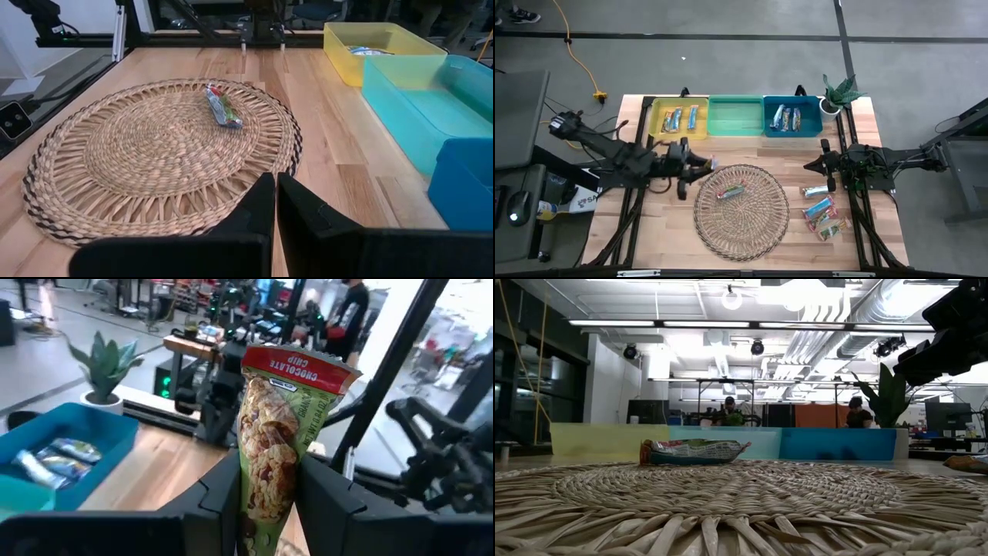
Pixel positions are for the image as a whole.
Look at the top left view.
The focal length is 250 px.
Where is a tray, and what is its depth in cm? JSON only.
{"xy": [154, 154], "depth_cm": 33.5}
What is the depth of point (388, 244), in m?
0.034
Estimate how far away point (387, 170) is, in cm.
31.4
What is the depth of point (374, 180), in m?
0.299
